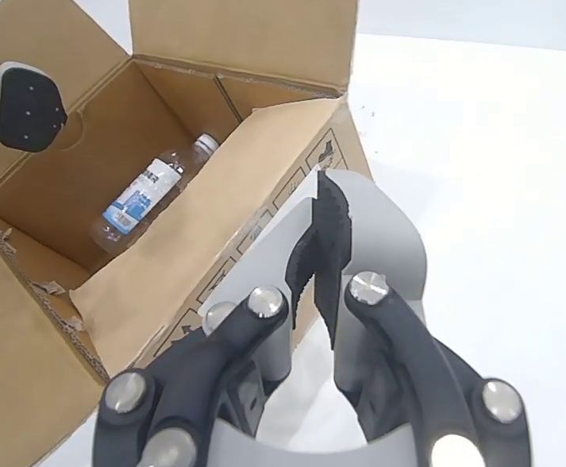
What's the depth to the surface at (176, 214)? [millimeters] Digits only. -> 300
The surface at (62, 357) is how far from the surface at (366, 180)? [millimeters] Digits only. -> 205
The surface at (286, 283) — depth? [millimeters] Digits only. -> 96
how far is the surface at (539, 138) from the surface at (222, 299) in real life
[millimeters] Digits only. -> 394
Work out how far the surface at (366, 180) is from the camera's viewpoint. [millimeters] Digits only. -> 113
